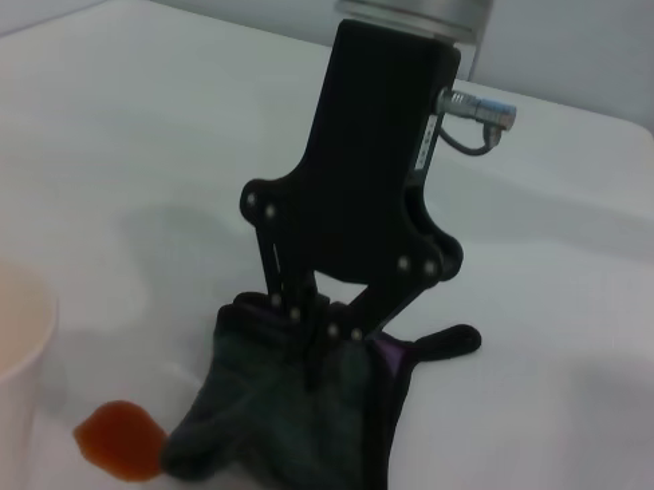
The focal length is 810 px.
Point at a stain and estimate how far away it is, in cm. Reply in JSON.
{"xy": [119, 439], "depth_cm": 32.8}
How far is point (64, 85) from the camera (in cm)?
66.1
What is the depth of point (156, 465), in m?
0.319
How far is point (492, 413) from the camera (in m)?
0.386
